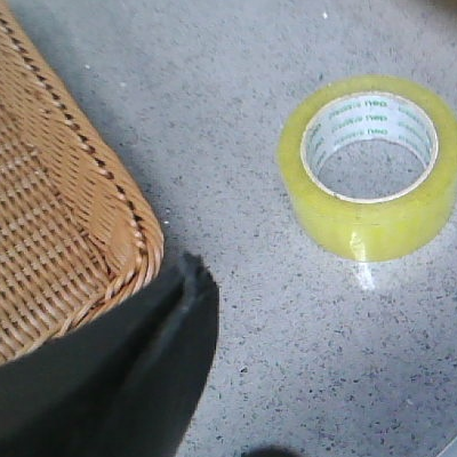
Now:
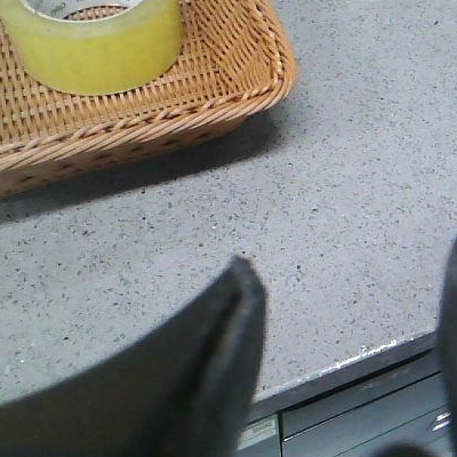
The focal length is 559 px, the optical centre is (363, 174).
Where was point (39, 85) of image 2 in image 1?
out of view
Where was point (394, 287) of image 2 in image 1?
[356, 437]
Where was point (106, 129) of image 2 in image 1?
out of view
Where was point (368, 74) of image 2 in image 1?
[262, 169]
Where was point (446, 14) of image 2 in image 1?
[329, 62]
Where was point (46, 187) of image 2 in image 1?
out of view
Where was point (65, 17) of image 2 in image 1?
out of view
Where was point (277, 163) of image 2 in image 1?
hidden
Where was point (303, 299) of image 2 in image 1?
out of view
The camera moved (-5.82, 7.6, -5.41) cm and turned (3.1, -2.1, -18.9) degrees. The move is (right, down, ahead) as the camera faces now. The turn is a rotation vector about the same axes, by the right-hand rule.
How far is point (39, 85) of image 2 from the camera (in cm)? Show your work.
Match in image 1: out of view, so can't triangulate
Depth ~ 39.1 cm
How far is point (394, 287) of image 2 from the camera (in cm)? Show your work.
Match in image 1: (356, 437)
Lens distortion: small
Without the rotation = (356, 437) rotated by (-3.1, 2.1, 18.9) degrees = (284, 460)
Shift in y = 460 - 287 = 173 px
Pixels from centre = 460 - 174 = 286 px
Depth = (focal length * move down - pixels from centre * move ahead) / shift = (559 * 7.6 - 286 * (-5.41)) / 173 = (4248.4 - (-1547.26)) / 173 = 5795.66 / 173 = 33.5 cm
